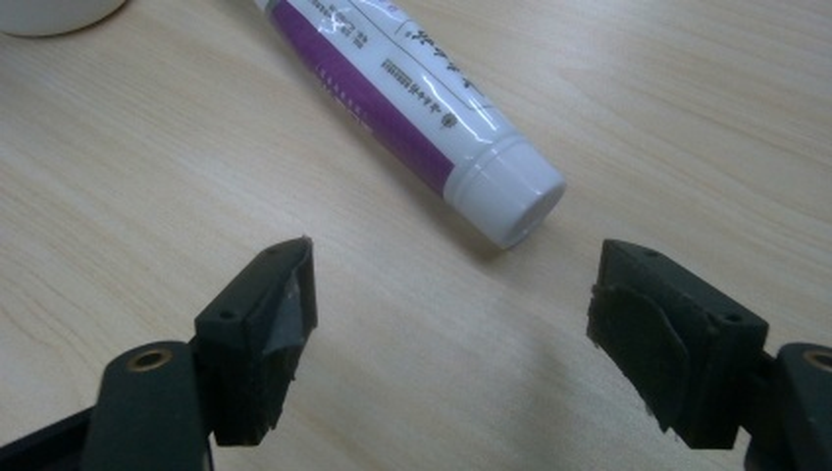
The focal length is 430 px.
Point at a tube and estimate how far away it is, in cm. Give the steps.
Pixel: (379, 63)
Endpoints: (375, 135), (448, 61)
Size in pixels = sqrt((448 - 375)^2 + (135 - 61)^2) = 104 px
Actual size ≈ 3.2 cm
Depth = focal length * actual size / size in pixels = 430 * 3.2 / 104 = 13.2 cm
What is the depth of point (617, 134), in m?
0.159
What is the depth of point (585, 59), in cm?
17.8
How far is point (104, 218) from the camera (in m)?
0.141
